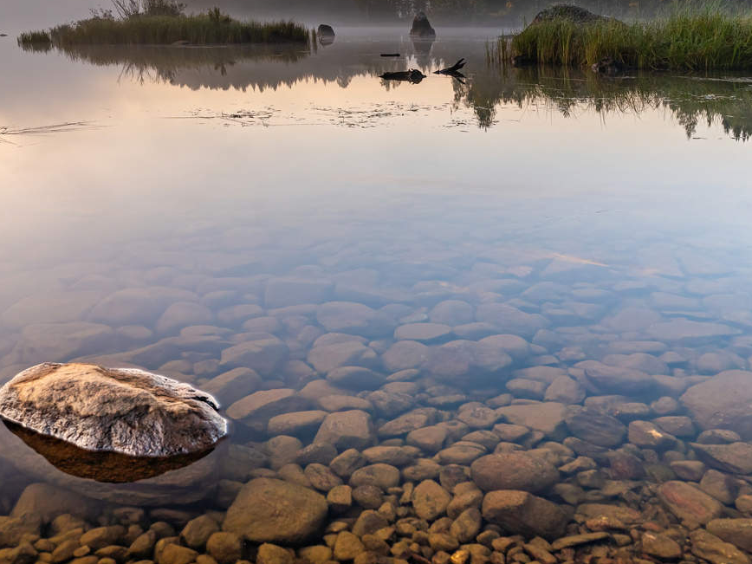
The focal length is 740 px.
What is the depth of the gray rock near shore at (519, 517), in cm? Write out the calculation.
Edge pixels: (483, 498), (564, 528)
Physical span ≈ 24.7 cm
Span in the image = sqrt((564 - 483)^2 + (528 - 498)^2) = 86 px
Distance from the camera = focal length * physical span / span in the image = 740 * 24.7 / 86 = 212.5 cm
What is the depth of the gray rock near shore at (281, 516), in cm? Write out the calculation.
Edge pixels: (226, 512), (327, 512)
Physical span ≈ 29.5 cm
Span in the image = 327 - 226 = 101 px
Distance from the camera = focal length * physical span / span in the image = 740 * 29.5 / 101 = 216.1 cm
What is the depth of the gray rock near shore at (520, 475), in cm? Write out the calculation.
Edge pixels: (470, 470), (559, 473)
Physical span ≈ 27.6 cm
Span in the image = sqrt((559 - 470)^2 + (473 - 470)^2) = 89 px
Distance from the camera = focal length * physical span / span in the image = 740 * 27.6 / 89 = 229.5 cm
